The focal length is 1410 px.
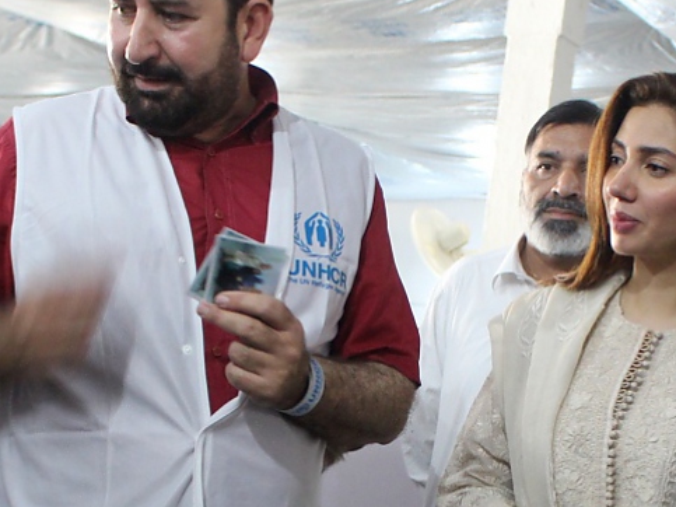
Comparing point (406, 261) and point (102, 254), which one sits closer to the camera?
point (102, 254)

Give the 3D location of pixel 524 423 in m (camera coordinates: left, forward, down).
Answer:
(-0.30, 2.23, 0.27)

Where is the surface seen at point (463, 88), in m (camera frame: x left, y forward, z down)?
(-0.96, 10.71, -1.25)

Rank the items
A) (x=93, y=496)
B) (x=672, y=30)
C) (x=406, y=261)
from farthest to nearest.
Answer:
(x=406, y=261), (x=672, y=30), (x=93, y=496)

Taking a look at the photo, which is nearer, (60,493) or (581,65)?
(60,493)

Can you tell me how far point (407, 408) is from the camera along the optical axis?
2085 millimetres

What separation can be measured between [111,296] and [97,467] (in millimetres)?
224

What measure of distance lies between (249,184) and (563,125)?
6.22ft

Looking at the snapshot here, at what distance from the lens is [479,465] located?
90.6 inches

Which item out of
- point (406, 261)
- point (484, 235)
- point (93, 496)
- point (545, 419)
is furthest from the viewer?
point (406, 261)

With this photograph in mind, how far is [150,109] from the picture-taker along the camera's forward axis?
78.2 inches

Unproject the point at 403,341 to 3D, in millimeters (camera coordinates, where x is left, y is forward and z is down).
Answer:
(-100, 2118, 131)

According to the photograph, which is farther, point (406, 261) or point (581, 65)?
point (406, 261)

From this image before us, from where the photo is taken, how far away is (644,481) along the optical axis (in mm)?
2095

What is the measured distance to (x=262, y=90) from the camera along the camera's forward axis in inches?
84.2

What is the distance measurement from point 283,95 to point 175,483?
982 centimetres

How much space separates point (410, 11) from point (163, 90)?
274 inches

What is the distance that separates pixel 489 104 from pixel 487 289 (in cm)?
776

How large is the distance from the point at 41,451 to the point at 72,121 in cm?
46

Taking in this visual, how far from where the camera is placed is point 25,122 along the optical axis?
6.47 feet

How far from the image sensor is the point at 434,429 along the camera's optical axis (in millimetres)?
3553

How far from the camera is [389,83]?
10.8m

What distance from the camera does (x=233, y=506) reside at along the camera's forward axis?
1873 mm
